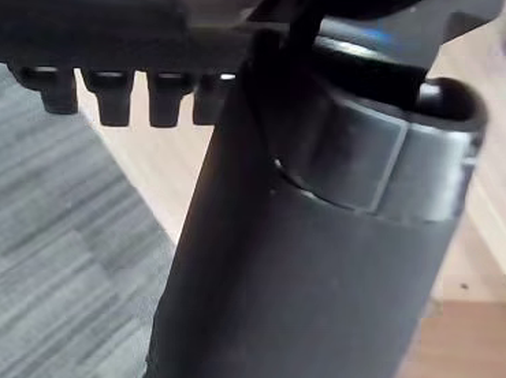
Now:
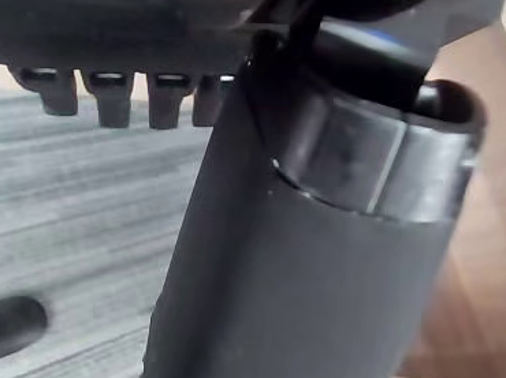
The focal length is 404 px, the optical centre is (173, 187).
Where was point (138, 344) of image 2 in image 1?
[10, 286]
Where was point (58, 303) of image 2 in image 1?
out of view
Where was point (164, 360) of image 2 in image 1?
on the gripper
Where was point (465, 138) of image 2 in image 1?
on the gripper
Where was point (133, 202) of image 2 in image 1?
out of view
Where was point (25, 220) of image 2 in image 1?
out of view
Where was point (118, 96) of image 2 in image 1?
on the gripper
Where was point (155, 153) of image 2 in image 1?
out of view
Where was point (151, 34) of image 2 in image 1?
on the gripper
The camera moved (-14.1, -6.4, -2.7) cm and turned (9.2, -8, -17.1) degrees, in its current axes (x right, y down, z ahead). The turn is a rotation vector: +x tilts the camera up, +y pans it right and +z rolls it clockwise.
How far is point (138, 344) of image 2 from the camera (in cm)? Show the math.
Same point in image 1: (10, 286)
Lens distortion: small
With the camera's turn undone = (10, 286) rotated by (-9.2, 8, 17.1) degrees = (36, 305)
Shift in x = 36 - 138 = -102 px
Pixels from centre = 36 - 173 = -137 px
Depth = (focal length × move right - pixels from centre × move ahead) / shift = (404 × (-14.1) - (-137) × (-2.7)) / (-102) = (-5696.4 - 369.9) / (-102) = -6066.3 / (-102) = 59.5 cm
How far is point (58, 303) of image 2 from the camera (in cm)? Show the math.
Same point in image 1: out of view, so can't triangulate
Depth ≈ 56.7 cm
